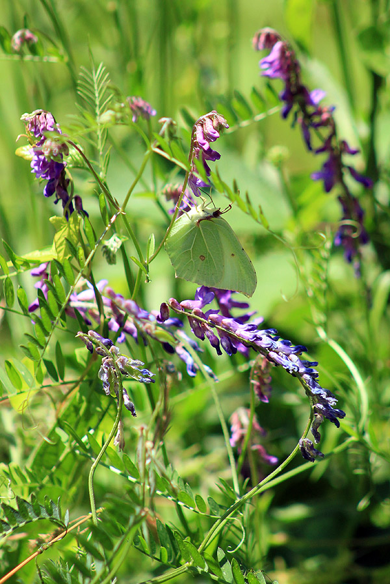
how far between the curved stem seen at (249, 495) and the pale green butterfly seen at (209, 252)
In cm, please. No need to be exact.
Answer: 9cm
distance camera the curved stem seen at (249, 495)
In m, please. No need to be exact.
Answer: 0.24m
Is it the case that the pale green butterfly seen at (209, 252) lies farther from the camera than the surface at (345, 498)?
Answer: no
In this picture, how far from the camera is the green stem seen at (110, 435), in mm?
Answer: 228mm
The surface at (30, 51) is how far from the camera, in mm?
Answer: 338mm
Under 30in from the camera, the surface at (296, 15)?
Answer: yes
